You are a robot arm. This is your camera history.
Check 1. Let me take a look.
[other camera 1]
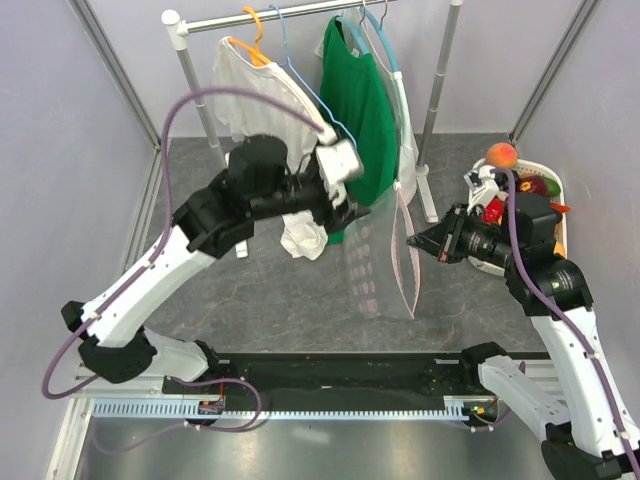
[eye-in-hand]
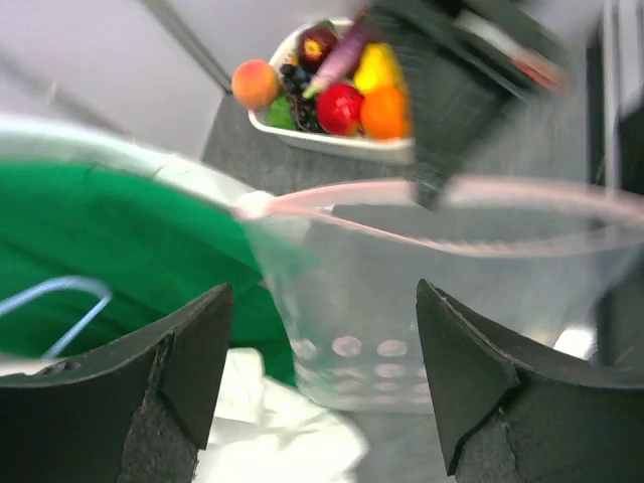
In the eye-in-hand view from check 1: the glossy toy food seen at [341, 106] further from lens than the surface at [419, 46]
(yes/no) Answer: Yes
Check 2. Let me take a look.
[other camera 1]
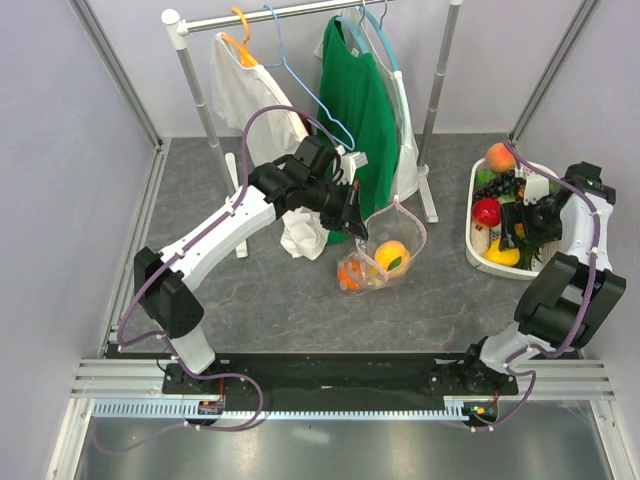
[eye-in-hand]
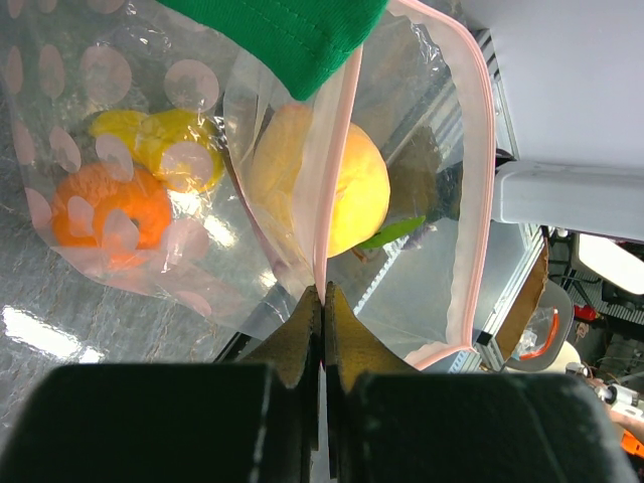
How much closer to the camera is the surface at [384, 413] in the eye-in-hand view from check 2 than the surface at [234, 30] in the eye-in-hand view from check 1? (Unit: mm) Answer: 750 millimeters
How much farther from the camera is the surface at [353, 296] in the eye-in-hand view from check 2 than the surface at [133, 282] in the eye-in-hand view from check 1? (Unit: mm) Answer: 179 millimeters
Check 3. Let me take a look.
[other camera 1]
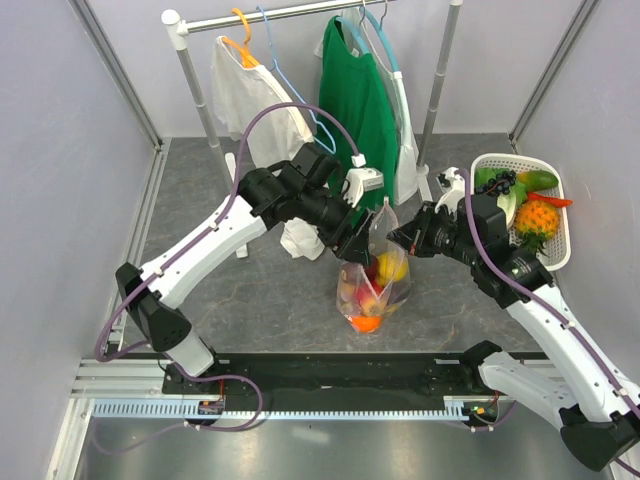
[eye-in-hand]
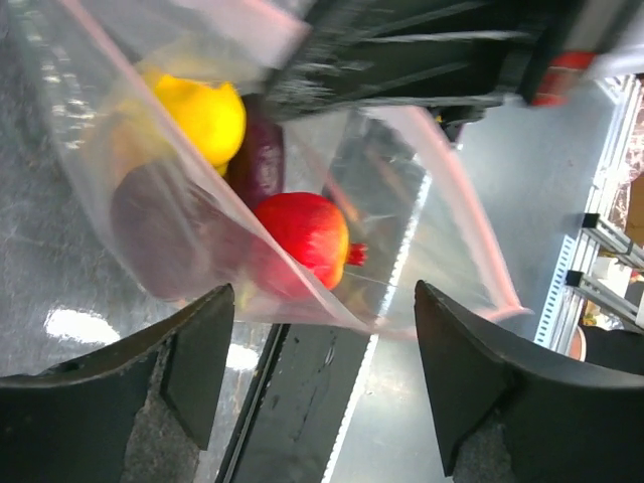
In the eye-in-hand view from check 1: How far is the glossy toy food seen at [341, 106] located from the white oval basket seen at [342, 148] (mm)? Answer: 78 millimeters
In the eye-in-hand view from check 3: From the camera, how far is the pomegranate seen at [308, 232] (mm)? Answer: 248 millimeters
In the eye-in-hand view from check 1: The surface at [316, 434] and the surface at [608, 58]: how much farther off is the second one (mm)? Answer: 100 millimeters
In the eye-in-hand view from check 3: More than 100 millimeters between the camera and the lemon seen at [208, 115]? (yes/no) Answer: Yes
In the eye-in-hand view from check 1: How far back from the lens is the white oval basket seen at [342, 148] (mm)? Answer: 623 millimeters
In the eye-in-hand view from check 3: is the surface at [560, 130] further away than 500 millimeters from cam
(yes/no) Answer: Yes
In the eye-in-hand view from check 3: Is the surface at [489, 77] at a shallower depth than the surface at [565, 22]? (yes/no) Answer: No
